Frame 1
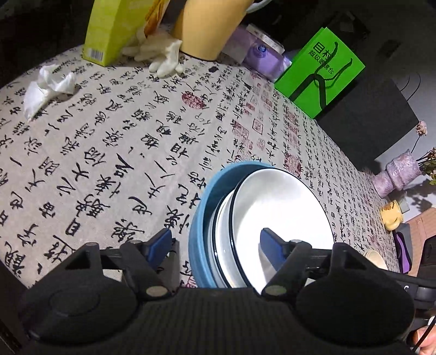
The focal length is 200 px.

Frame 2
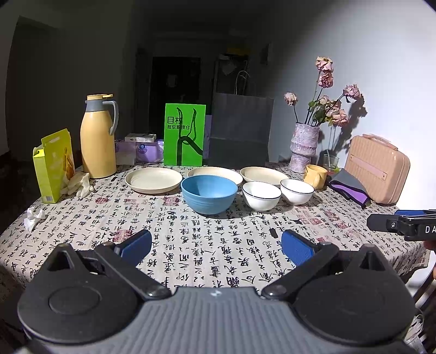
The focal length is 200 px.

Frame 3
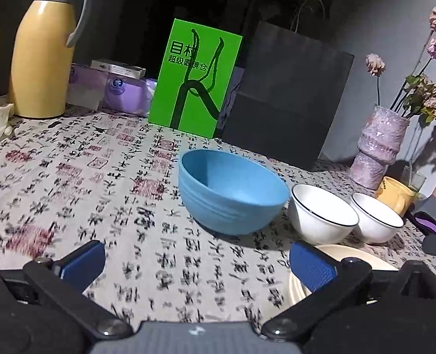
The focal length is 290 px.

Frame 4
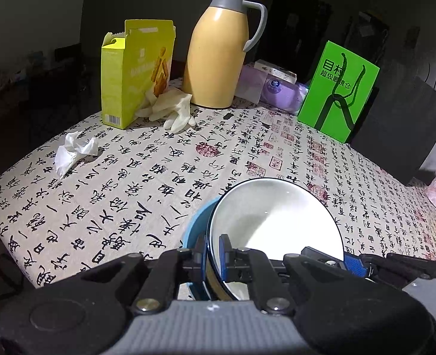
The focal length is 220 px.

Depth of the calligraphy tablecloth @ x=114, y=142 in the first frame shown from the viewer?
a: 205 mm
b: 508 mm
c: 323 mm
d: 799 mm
a
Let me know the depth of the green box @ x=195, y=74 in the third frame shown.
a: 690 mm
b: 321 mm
a
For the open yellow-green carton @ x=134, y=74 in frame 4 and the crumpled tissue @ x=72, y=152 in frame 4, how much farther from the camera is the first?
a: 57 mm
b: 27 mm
a
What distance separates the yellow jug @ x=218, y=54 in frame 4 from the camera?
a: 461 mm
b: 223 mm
a
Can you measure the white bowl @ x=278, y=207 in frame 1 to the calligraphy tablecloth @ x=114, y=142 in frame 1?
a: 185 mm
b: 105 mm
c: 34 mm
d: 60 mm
a
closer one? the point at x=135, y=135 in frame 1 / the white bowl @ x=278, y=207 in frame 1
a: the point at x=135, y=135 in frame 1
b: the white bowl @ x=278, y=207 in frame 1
b
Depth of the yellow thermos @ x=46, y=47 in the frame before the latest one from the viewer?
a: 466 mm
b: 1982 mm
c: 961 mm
a
